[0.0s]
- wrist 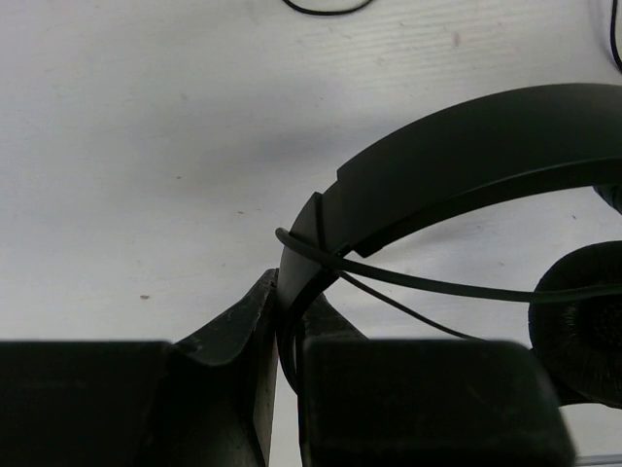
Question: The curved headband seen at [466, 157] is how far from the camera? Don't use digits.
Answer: seven centimetres

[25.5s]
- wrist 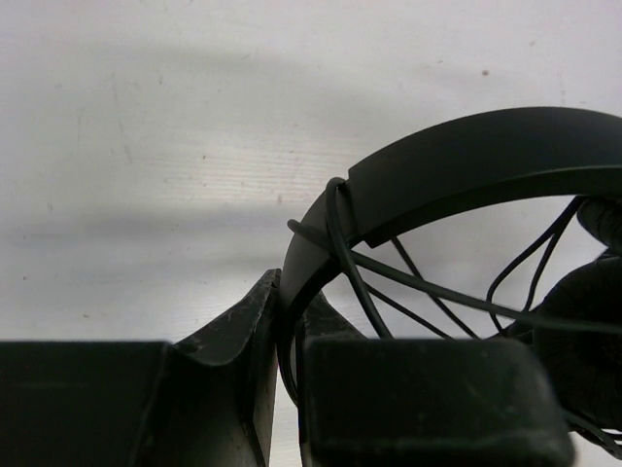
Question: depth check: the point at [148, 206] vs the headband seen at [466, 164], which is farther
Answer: the point at [148, 206]

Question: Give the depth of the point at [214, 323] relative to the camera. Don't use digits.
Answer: nine centimetres

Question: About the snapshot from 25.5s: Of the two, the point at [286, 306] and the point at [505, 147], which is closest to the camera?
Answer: the point at [505, 147]

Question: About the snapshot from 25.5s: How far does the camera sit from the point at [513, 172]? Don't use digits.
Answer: seven centimetres

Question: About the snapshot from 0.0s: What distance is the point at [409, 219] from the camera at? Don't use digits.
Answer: seven centimetres

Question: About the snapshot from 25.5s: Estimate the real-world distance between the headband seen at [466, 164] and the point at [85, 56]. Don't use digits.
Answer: twenty-nine centimetres

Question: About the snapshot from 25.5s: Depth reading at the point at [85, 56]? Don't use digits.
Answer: twenty-seven centimetres

